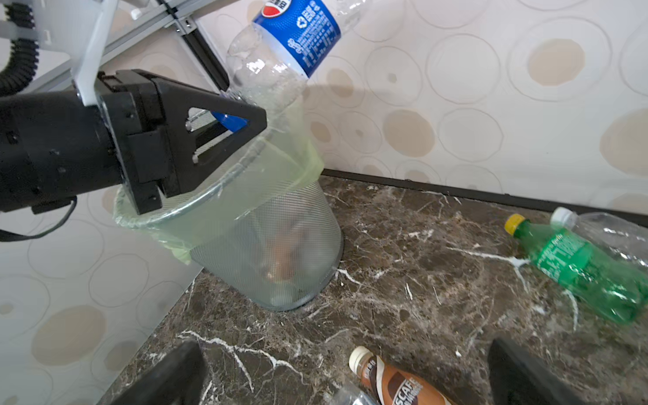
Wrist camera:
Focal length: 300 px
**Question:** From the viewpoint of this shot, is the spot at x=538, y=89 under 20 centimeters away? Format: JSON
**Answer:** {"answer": false}

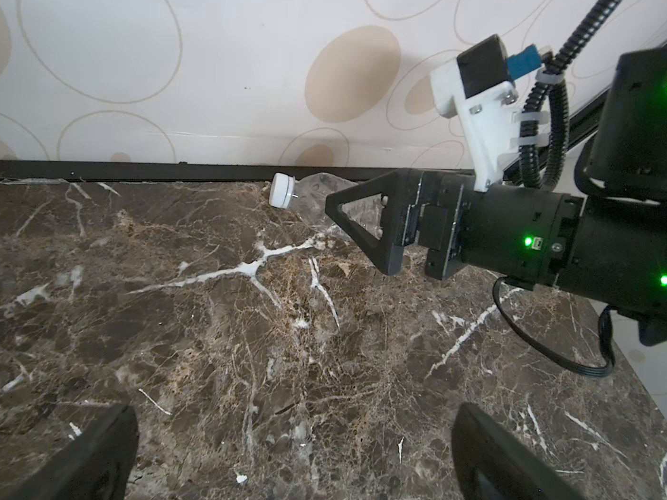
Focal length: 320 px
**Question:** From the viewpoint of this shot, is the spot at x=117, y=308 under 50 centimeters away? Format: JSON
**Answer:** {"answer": true}

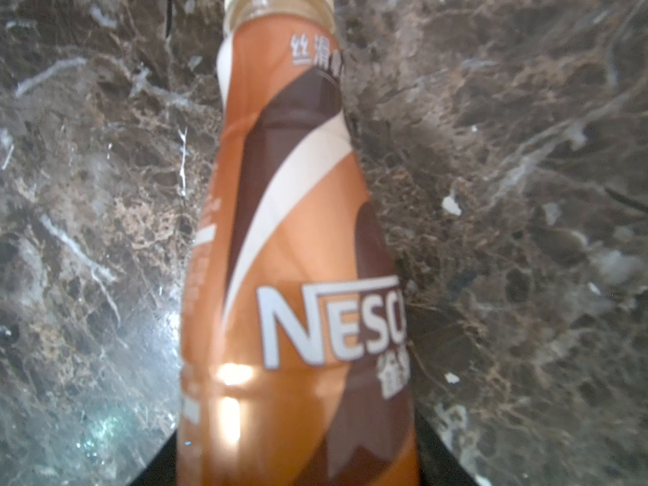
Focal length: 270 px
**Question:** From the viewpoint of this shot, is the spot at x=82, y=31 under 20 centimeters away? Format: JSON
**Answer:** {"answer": true}

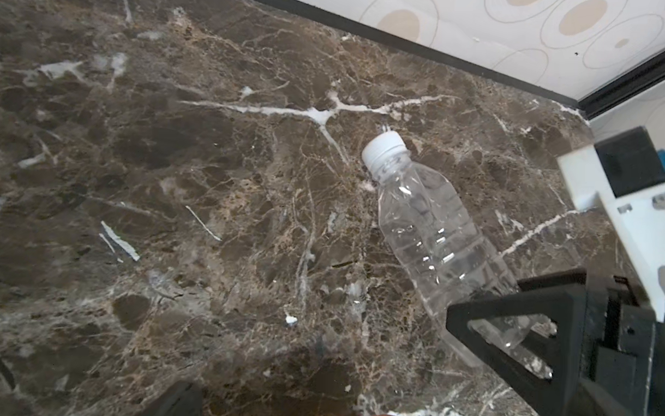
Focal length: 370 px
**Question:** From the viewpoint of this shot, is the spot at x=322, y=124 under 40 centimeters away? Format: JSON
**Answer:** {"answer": true}

